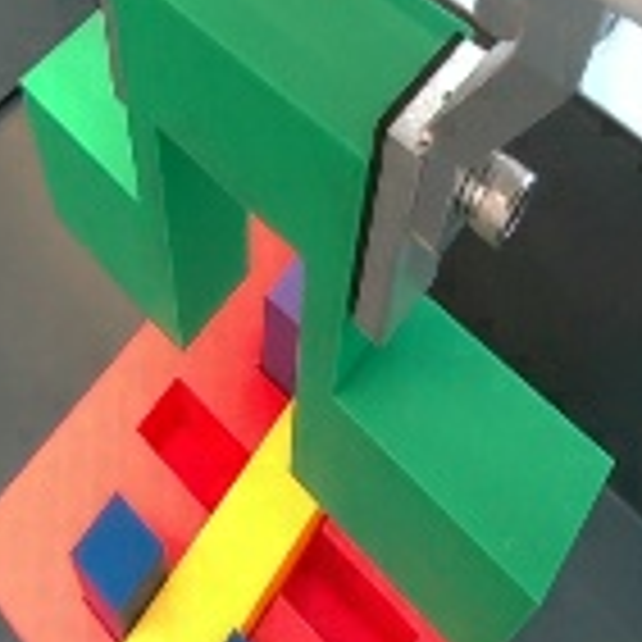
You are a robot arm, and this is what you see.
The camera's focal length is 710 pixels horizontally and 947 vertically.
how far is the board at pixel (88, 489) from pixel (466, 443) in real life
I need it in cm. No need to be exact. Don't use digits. twenty-six centimetres
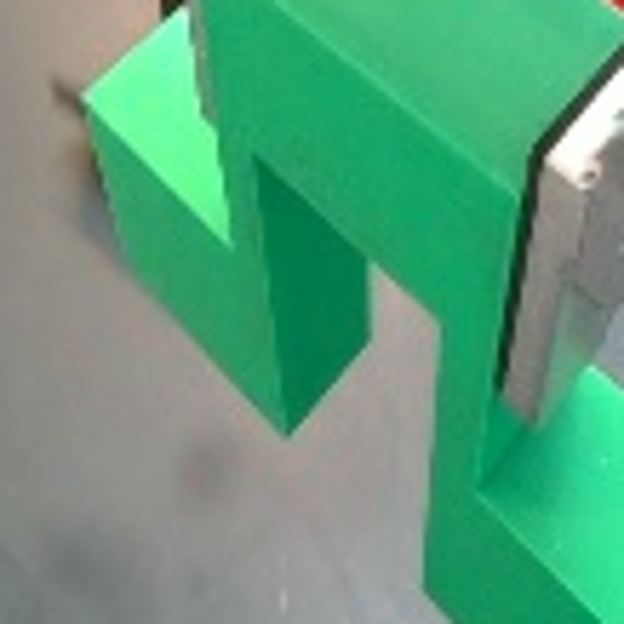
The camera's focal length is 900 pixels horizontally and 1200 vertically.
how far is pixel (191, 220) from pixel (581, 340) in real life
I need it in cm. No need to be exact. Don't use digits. nine centimetres
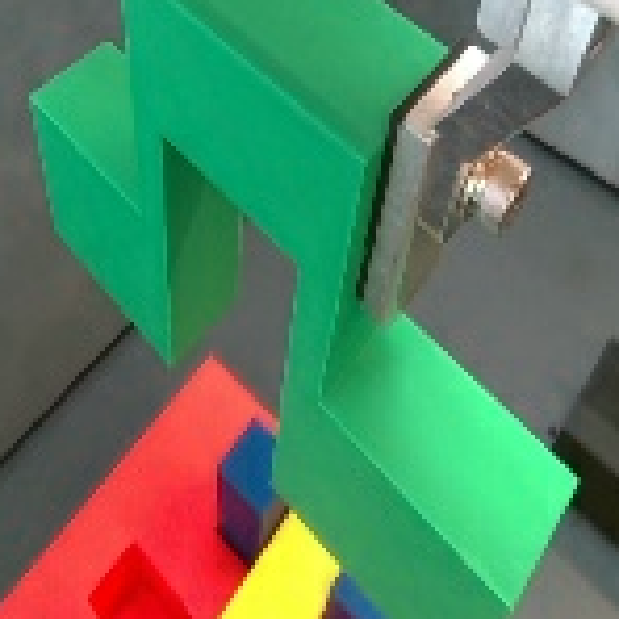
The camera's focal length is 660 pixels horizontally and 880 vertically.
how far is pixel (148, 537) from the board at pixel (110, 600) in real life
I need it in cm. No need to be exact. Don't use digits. four centimetres
